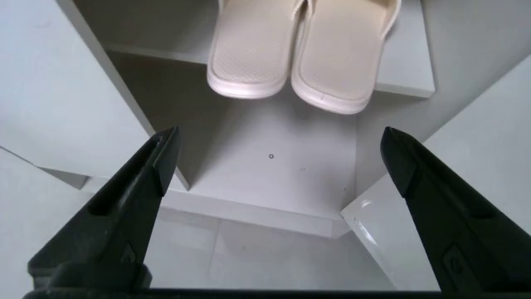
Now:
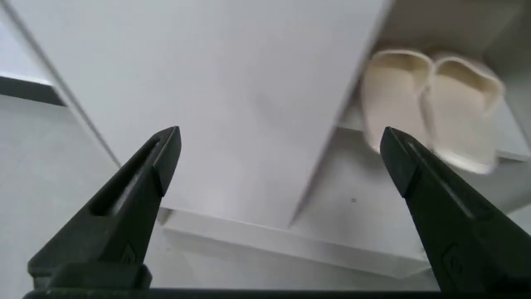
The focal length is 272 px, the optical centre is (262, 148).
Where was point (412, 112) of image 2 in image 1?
[278, 36]
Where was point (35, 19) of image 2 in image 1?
out of view
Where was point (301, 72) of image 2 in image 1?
out of view
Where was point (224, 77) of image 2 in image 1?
out of view
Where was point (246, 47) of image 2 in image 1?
out of view
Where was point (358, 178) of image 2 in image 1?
[282, 131]
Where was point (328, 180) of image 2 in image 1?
[246, 135]
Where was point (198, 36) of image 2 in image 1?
out of view
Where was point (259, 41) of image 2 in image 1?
out of view
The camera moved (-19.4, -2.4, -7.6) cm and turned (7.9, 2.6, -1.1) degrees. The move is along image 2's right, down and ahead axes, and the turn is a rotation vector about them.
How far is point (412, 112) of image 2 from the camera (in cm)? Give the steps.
Match in image 1: (278, 36)
Lens distortion: small
Without the rotation = (278, 36) rotated by (-7.9, -2.6, 1.1) degrees = (267, 78)
Disparity in x = 267 − 412 = -145 px
Pixels from centre = 267 − 262 = 5 px
Depth = (focal length × move right − pixels from centre × move ahead) / disparity = (272 × (-19.4) − 5 × (-7.6)) / (-145) = (-5276.8 − (-38)) / (-145) = -5238.8 / (-145) = 36.1 cm
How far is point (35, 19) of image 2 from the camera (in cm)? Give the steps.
Match in image 1: out of view, so can't triangulate
Depth ≈ 18.9 cm
